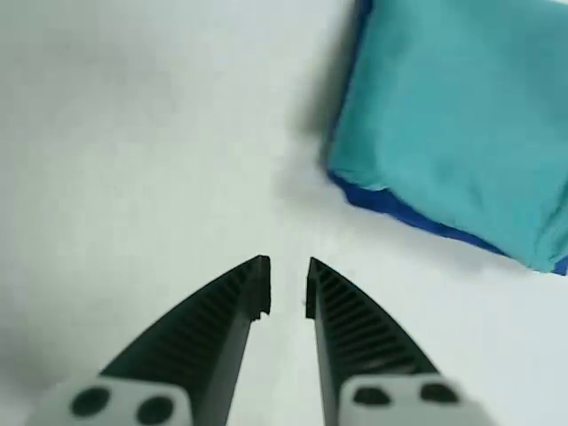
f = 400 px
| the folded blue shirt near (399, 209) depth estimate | 23 centimetres |
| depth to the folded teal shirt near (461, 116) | 22 centimetres |
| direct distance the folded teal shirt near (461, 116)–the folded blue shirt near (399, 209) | 6 centimetres |
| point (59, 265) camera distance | 25 centimetres |
